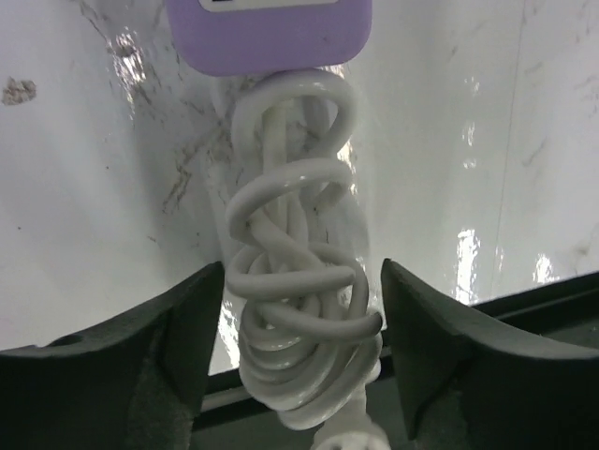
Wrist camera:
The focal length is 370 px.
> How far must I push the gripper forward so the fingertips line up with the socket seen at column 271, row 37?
1.0cm
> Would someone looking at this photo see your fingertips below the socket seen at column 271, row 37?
yes
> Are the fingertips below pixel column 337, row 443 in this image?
no
